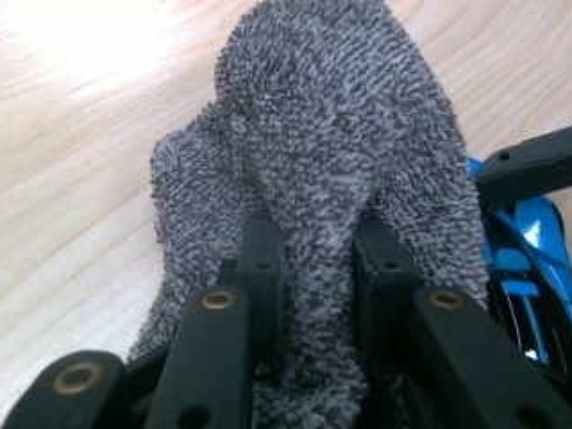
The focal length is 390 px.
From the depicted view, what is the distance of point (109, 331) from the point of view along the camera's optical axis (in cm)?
12.3

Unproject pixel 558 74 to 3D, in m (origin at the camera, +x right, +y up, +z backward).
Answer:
(0.150, 0.077, -0.217)

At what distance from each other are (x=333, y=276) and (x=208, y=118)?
0.175 ft

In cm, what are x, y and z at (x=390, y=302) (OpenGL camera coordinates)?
(1.9, -1.6, -7.1)

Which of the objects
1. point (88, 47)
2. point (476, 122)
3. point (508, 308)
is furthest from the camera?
point (476, 122)

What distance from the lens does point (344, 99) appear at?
0.079 metres

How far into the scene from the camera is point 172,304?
0.089 m

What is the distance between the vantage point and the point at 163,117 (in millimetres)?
160

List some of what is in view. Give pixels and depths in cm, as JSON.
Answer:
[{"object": "fuzzy grey cloth", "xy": [333, 152], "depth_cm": 7.7}]

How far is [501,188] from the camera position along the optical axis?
0.129 meters

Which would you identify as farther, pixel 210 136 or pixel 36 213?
pixel 36 213

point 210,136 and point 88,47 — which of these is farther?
point 88,47

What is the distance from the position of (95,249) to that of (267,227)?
0.082m

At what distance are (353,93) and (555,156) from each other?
0.258 feet

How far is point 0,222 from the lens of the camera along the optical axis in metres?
0.131

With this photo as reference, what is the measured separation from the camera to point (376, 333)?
0.240 ft

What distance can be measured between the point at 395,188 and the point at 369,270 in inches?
1.05

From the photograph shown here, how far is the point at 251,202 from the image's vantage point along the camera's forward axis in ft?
0.301
